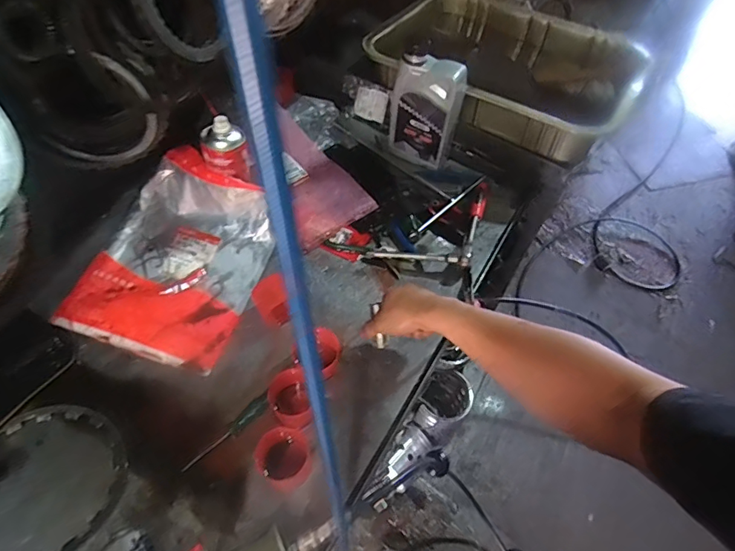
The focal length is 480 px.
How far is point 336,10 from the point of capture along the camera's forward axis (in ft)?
3.66

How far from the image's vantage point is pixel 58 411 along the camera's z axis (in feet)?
2.11

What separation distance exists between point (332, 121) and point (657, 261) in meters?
1.36

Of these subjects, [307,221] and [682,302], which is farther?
[682,302]

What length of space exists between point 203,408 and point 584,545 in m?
1.24

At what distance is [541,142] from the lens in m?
0.84

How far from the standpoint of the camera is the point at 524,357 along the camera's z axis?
48.5 centimetres

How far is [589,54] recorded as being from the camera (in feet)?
3.32

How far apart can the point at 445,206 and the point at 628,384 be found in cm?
49.6

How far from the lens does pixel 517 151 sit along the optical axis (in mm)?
871

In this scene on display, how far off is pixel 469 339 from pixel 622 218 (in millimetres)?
1588

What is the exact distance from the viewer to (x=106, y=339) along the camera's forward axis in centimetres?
69.5

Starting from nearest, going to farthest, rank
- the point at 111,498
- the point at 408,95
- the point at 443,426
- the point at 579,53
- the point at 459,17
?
the point at 111,498 → the point at 408,95 → the point at 579,53 → the point at 459,17 → the point at 443,426

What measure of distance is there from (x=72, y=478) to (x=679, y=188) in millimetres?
2150

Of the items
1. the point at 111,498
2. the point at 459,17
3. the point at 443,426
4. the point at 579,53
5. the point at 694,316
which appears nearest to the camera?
the point at 111,498

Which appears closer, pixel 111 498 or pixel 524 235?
pixel 111 498

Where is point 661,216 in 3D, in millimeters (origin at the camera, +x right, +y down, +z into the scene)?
(1123, -225, 1852)

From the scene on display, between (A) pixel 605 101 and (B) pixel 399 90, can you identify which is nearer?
(B) pixel 399 90

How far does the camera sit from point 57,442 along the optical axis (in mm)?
619

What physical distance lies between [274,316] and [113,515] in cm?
31.7

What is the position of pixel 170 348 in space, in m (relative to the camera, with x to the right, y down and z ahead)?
(-0.283, 0.105, 0.697)

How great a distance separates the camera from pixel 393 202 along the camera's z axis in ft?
2.81

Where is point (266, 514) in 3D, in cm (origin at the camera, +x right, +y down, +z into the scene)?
(-12.2, 28.9, 58.6)
